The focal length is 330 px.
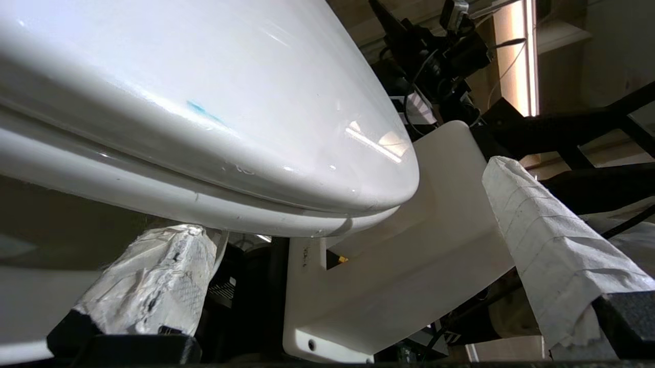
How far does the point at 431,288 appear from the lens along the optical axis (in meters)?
0.285

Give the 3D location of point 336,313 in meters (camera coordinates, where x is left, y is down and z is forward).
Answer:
(-0.007, 0.117, 0.309)

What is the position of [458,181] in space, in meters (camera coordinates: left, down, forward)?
(-0.110, -0.006, 0.279)

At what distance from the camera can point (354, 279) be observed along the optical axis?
1.010ft

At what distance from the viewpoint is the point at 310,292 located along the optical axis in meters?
0.340

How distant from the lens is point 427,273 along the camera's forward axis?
270 millimetres

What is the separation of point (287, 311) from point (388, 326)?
0.346ft

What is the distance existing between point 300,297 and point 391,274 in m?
0.112

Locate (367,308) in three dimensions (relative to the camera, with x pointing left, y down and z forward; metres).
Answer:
(-0.035, 0.111, 0.303)

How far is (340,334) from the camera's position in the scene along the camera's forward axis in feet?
1.113

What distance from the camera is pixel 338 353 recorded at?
35.2cm

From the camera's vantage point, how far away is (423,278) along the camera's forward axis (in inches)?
10.80

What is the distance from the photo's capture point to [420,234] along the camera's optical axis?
10.99 inches

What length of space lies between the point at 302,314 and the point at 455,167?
0.204m

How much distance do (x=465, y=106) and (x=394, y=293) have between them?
1.328 feet

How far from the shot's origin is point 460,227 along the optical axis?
0.258 metres

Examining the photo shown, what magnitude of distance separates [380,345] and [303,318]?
0.102 m

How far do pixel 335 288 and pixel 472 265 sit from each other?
127 millimetres
